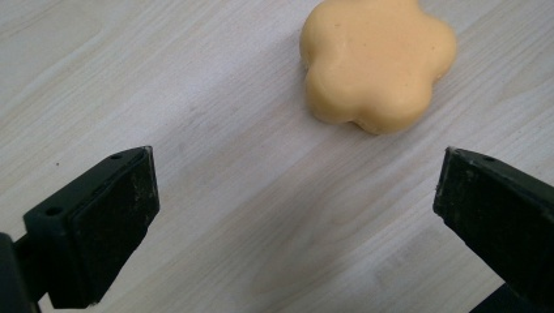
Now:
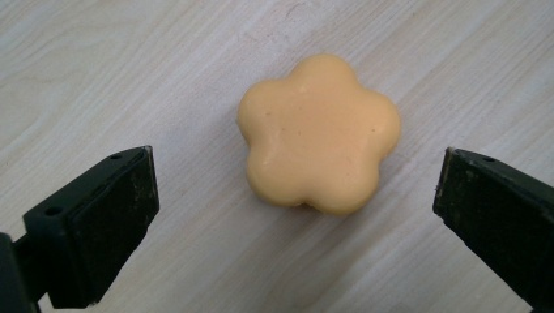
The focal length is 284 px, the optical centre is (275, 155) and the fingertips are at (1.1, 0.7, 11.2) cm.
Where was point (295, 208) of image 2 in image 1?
[345, 127]
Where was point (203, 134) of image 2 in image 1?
[258, 59]
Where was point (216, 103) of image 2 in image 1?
[273, 31]
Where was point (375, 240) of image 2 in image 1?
[412, 170]
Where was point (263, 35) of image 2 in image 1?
out of view
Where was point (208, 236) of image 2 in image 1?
[256, 151]
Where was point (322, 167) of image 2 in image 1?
[384, 76]
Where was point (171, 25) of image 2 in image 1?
out of view
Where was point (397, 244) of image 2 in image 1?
[433, 174]
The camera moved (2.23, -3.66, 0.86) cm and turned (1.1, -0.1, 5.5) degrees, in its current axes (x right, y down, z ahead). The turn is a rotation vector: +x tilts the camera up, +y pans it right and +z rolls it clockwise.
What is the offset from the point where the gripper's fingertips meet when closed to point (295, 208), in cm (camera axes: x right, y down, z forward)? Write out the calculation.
Same point in image 1: (345, 127)
Lens distortion: small
Without the rotation = (345, 127) rotated by (-1.1, 0.1, -5.5) degrees = (343, 126)
Parallax in y = 126 − 208 = -82 px
Pixels from centre = 126 − 155 = -29 px
Depth = (focal length × move down − pixels from centre × move ahead) / parallax = (284 × (-3.66) − (-29) × 0.86) / (-82) = (-1039.44 − (-24.94)) / (-82) = -1014.5 / (-82) = 12.4 cm
Right of the camera = (x − centre x) × depth / focal length = (295 − 275) × 12.4 / 284 = 0.9 cm
Down from the camera = (y − centre y) × depth / focal length = (208 − 155) × 12.4 / 284 = 2.3 cm
Offset = (right, down, depth) − fingertips = (0.9, 2.3, 12.4) − (1.1, 0.7, 11.2) = (-0.2, 1.6, 1.2) cm
If I closed now, would that point be between the fingertips? no
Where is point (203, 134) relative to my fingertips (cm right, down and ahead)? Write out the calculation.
Same point in image 1: (258, 59)
Lens distortion: small
Without the rotation = (258, 59) rotated by (-1.1, 0.1, -5.5) degrees = (250, 67)
Parallax in y = 67 − 134 = -67 px
Pixels from centre = 67 − 155 = -88 px
Depth = (focal length × move down − pixels from centre × move ahead) / parallax = (284 × (-3.66) − (-88) × 0.86) / (-67) = (-1039.44 − (-75.68)) / (-67) = -963.76 / (-67) = 14.4 cm
Right of the camera = (x − centre x) × depth / focal length = (203 − 275) × 14.4 / 284 = -3.7 cm
Down from the camera = (y − centre y) × depth / focal length = (134 − 155) × 14.4 / 284 = -1.1 cm
Offset = (right, down, depth) − fingertips = (-3.7, -1.1, 14.4) − (1.1, 0.7, 11.2) = (-4.8, -1.8, 3.2) cm
If I closed now, would that point be between the fingertips? no
